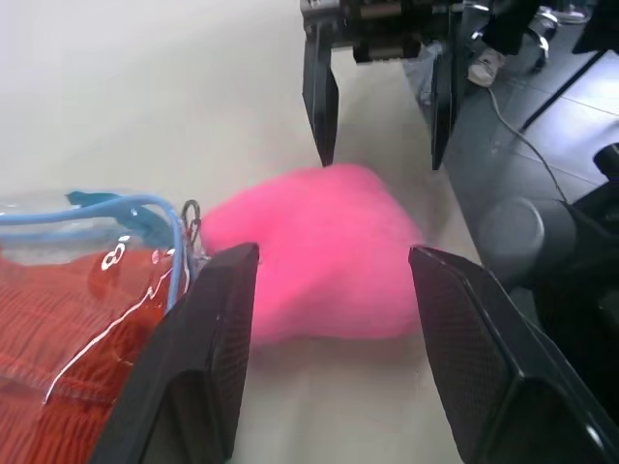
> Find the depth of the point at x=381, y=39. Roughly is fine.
Close to 8 inches.
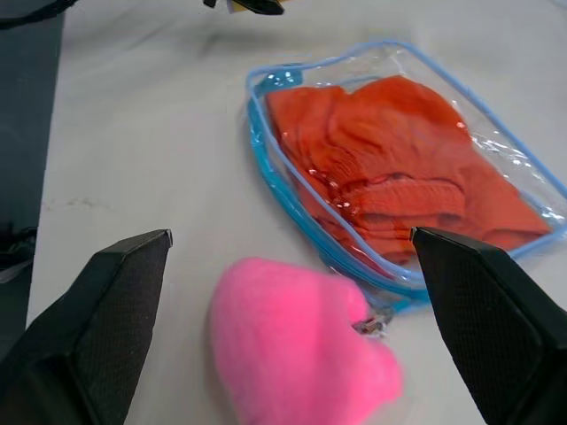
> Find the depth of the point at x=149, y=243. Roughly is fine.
Close to 3 inches.
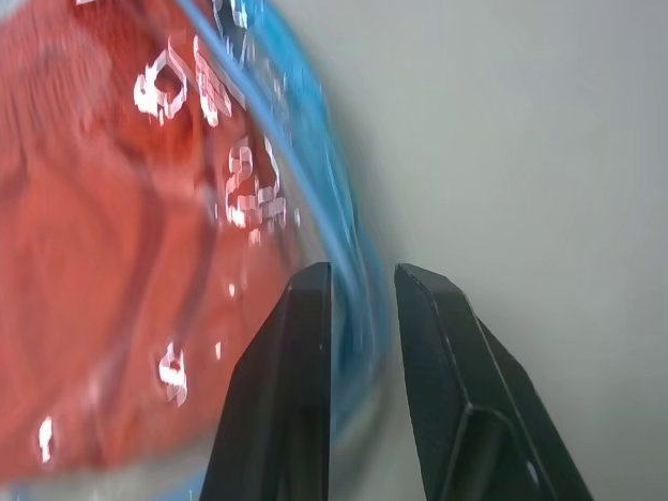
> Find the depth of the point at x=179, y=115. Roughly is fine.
Close to 6 inches.
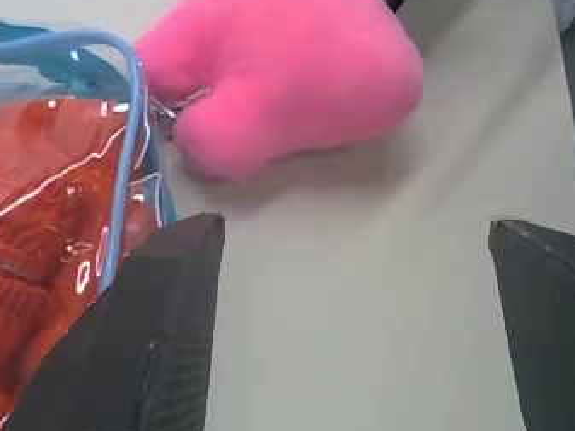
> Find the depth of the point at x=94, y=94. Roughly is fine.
Close to 10 inches.
